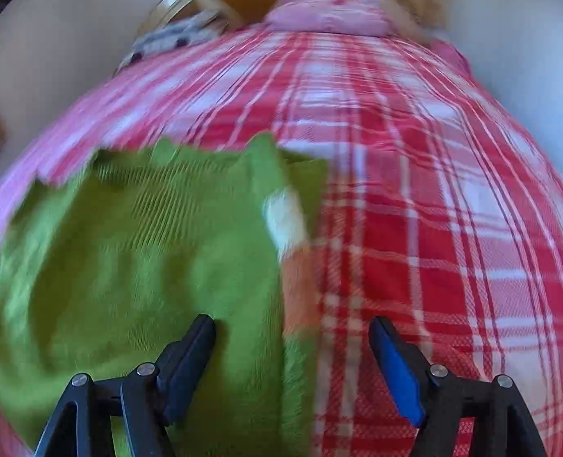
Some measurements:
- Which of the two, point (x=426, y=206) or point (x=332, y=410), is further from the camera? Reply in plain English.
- The farther one is point (x=426, y=206).
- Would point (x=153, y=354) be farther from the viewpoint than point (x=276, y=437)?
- Yes.
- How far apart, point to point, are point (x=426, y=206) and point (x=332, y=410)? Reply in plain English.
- That's roughly 0.159 meters.
